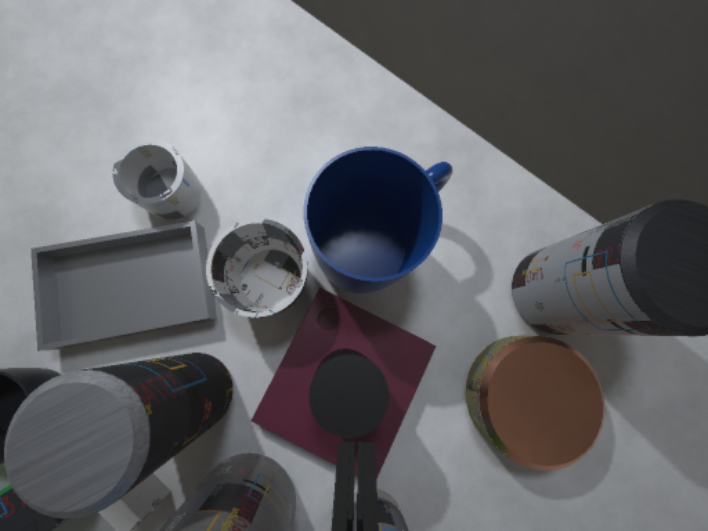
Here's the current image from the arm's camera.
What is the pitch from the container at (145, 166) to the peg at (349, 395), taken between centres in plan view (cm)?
About 19.2 centimetres
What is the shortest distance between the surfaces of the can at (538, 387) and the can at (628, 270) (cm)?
About 0.6 centimetres
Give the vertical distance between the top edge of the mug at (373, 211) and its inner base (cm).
About 8.9 centimetres
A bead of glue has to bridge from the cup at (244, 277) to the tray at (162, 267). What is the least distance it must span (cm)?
About 1.6 centimetres
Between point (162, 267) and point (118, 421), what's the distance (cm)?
About 15.9 centimetres
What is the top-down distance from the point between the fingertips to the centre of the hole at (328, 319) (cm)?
About 5.3 centimetres
